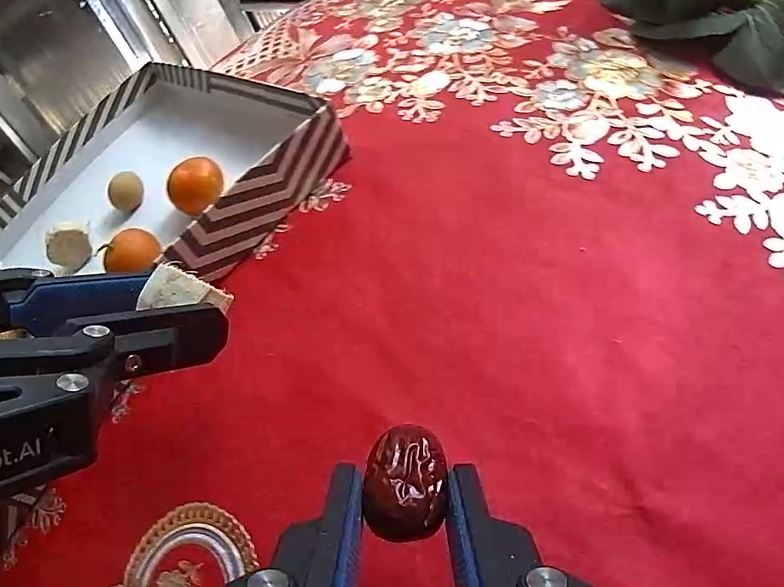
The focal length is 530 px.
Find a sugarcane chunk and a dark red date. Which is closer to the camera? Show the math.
Sugarcane chunk: pixel (181, 287), depth ≈ 15.3 cm
Dark red date: pixel (404, 481), depth ≈ 11.5 cm
Comparison: 11.5 < 15.3
Closer: dark red date
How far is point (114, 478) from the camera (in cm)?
20.4
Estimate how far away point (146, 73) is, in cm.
34.2
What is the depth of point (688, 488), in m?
0.146
